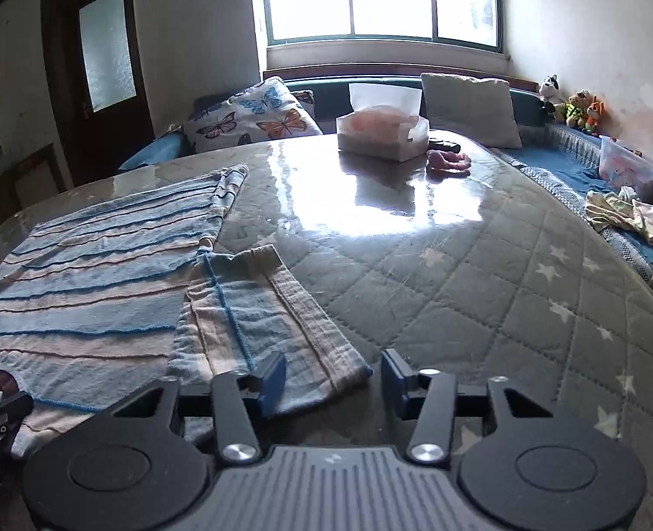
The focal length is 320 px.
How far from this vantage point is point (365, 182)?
0.374 metres

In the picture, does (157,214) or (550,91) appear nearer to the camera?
(157,214)

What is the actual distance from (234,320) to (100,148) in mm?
2648

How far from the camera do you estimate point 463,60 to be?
2104 millimetres

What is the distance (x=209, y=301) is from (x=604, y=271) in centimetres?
33.3

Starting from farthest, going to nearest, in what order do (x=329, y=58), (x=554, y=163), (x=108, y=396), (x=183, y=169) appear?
(x=329, y=58) → (x=554, y=163) → (x=183, y=169) → (x=108, y=396)

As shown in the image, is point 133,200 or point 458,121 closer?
point 133,200

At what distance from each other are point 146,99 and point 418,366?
227.4 cm

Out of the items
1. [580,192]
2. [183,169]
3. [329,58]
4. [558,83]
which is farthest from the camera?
[329,58]

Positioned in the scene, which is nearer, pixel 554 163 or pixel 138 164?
pixel 138 164

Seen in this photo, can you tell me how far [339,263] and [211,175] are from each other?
0.936 ft

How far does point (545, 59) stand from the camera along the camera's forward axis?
1.594m

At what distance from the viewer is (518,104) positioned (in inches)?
63.06

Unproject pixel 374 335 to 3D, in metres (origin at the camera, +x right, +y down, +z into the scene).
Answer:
(0.029, 0.041, 0.186)

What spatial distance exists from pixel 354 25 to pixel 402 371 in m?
2.793

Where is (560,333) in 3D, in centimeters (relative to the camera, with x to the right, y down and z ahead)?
(15.5, 4.3, 16.8)

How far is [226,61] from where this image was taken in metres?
1.618

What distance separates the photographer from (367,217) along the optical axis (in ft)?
0.988

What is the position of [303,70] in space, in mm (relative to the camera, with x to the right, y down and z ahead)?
(-162, -1360, 1930)

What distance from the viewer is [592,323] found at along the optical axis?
0.168m

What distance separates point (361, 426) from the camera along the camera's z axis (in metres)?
0.139

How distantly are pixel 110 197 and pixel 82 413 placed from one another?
44.5 cm

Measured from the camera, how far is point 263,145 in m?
0.563
